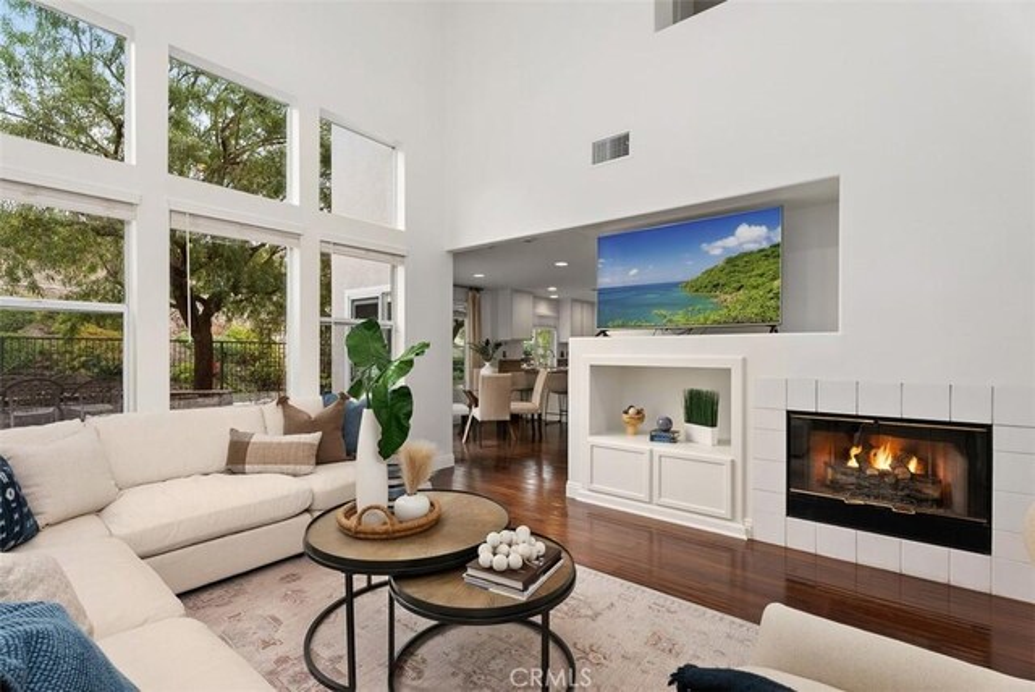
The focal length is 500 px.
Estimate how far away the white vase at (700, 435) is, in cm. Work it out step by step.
Opposite edges: (683, 431), (718, 436)
Real span: about 27.5 cm
Apparent span = sqrt((718 - 683)^2 + (436 - 431)^2) = 35 px
Distance from the camera = focal length * real span / apparent span = 500 * 27.5 / 35 = 392.9 cm
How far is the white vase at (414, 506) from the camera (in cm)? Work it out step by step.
Opposite edges: (393, 506), (431, 506)
Real span: about 15.6 cm
Apparent span = 431 - 393 = 38 px
Distance from the camera = focal length * real span / apparent span = 500 * 15.6 / 38 = 205.3 cm
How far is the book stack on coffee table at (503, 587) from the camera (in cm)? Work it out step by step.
Opposite edges: (462, 577), (564, 562)
Real span: about 33.7 cm
Apparent span = sqrt((564 - 462)^2 + (577 - 562)^2) = 103 px
Distance from the camera = focal length * real span / apparent span = 500 * 33.7 / 103 = 163.6 cm
